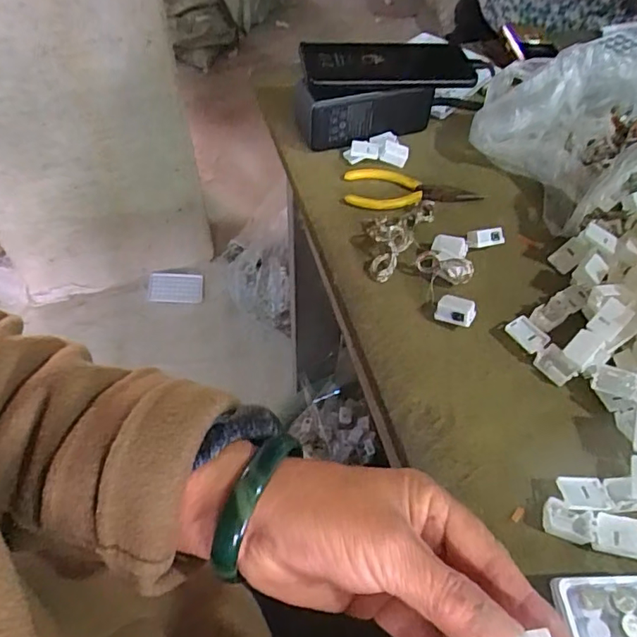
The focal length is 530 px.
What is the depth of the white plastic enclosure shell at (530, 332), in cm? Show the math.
Edge pixels: (511, 321), (543, 349)
Physical span across the view: about 3.1 cm
Span in pixels = sqrt((543 - 511)^2 + (349 - 321)^2) = 43 px
Depth = focal length * physical span / span in pixels = 530 * 3.1 / 43 = 38.2 cm
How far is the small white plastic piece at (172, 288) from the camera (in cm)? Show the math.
Edge pixels: (148, 287), (203, 289)
Physical span across the view: about 13.7 cm
Span in pixels = sqrt((203 - 148)^2 + (289 - 287)^2) = 55 px
Depth = focal length * physical span / span in pixels = 530 * 13.7 / 55 = 132.0 cm
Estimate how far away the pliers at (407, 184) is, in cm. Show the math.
Edge pixels: (343, 198), (483, 197)
Physical span across the view: about 12.8 cm
Span in pixels = sqrt((483 - 343)^2 + (198 - 197)^2) = 140 px
Depth = focal length * physical span / span in pixels = 530 * 12.8 / 140 = 48.5 cm
